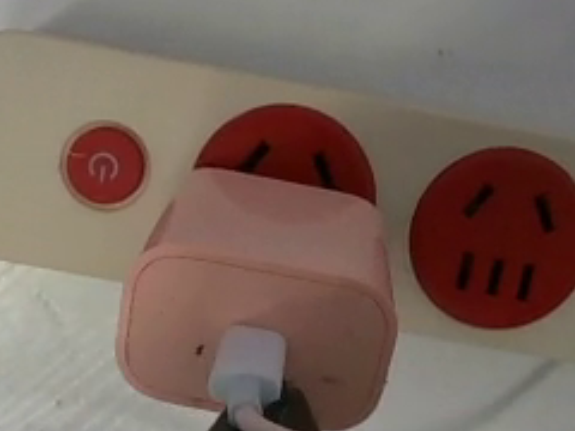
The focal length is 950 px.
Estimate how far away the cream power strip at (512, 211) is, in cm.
19.4
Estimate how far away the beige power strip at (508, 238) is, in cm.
19.4
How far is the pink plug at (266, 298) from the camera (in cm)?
14.2
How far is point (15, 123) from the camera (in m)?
0.18
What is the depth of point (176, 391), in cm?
14.5
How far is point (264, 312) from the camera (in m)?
0.14
